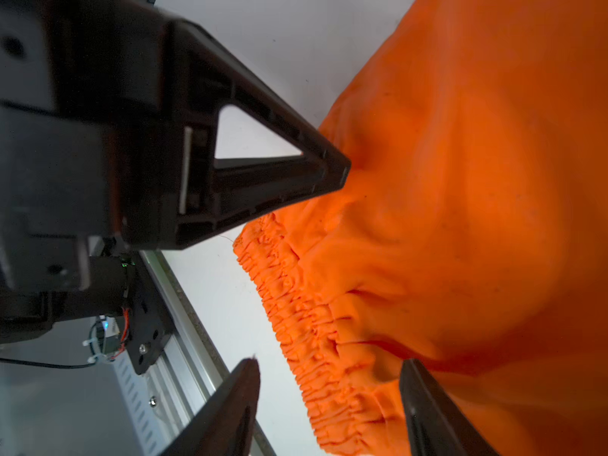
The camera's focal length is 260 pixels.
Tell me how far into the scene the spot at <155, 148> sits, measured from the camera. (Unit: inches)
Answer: 3.0 in.
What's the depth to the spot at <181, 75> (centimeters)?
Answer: Close to 6.9 cm.
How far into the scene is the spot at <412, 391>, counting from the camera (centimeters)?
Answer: Maybe 7.9 cm.
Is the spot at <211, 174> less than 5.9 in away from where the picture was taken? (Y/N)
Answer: Y
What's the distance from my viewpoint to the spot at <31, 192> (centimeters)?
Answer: It's 6.5 cm away.
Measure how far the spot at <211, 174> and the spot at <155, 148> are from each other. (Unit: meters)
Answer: Best guess: 0.017 m.
